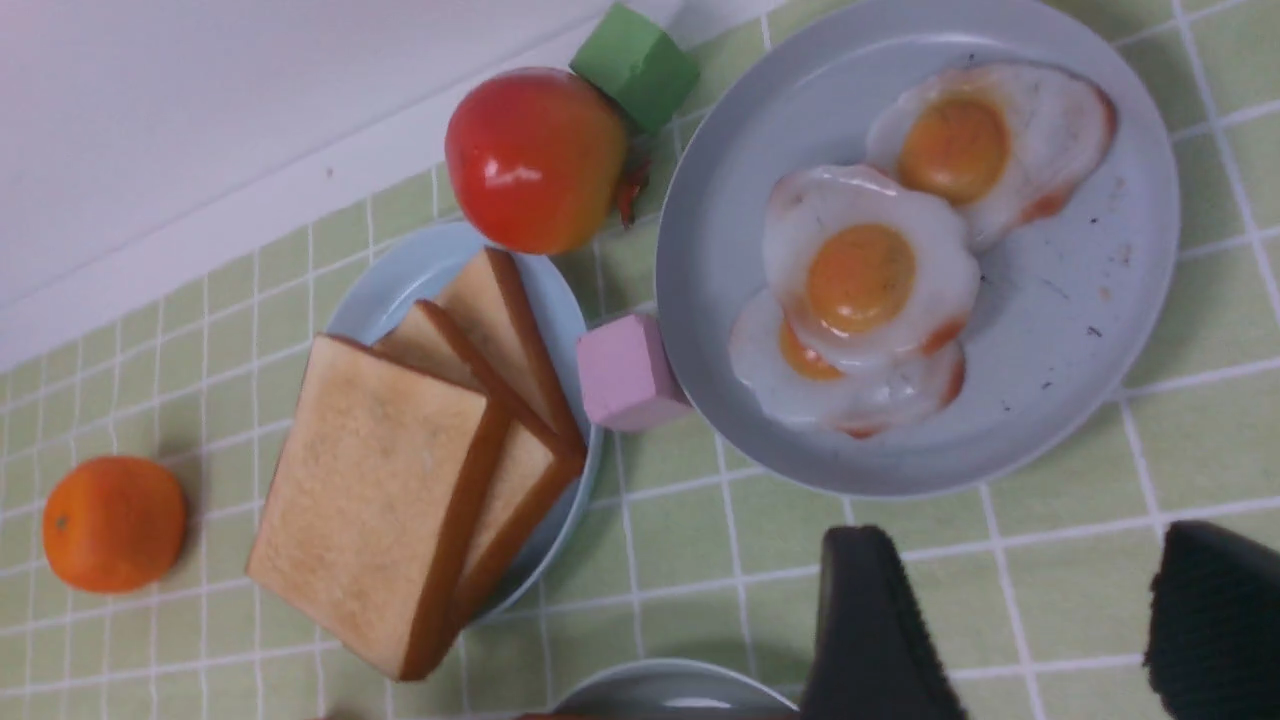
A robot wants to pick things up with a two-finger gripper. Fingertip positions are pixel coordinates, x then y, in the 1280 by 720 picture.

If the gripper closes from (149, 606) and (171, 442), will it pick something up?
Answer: No

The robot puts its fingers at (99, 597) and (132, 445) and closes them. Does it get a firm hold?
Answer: Yes

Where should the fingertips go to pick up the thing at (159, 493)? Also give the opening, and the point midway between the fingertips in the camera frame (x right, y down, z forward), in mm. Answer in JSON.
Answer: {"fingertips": [[98, 597], [144, 449]], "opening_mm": 89, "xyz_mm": [-308, 84, 522]}

